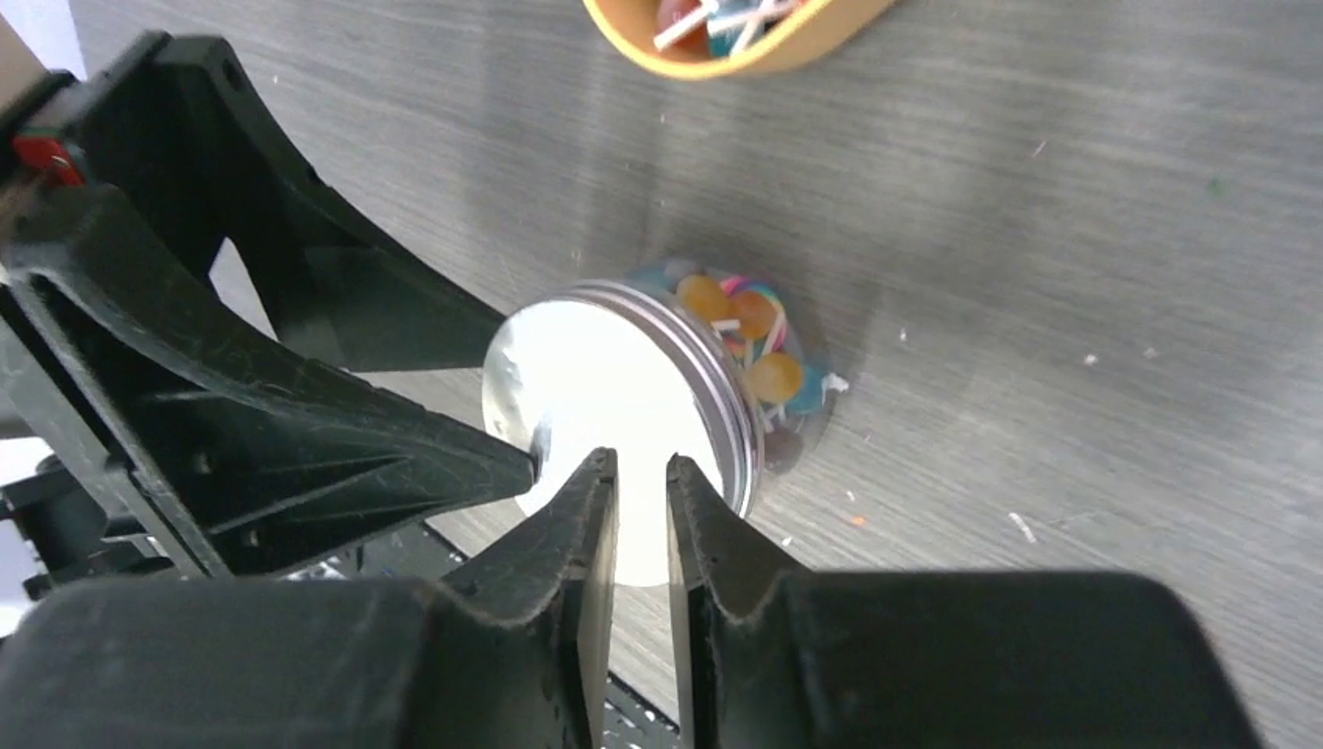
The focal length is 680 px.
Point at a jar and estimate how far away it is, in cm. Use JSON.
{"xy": [649, 365], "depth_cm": 15.7}
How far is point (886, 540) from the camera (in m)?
0.21
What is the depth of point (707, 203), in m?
0.21
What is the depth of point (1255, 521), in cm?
15.2
